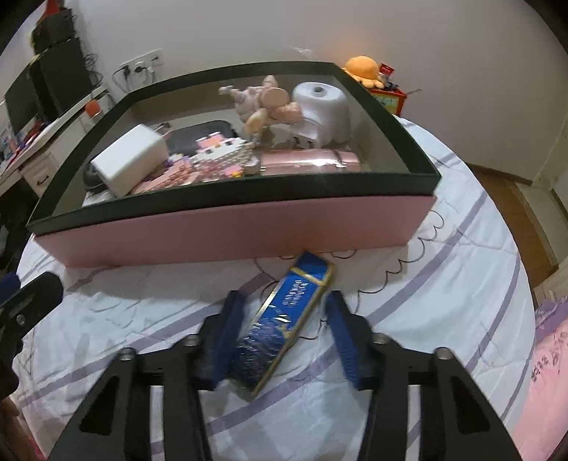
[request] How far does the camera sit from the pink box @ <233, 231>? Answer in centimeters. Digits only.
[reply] 11.2
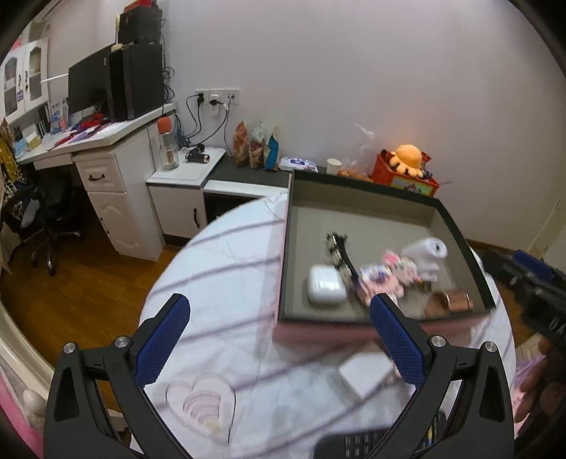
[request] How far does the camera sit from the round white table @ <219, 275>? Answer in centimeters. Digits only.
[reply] 23.8
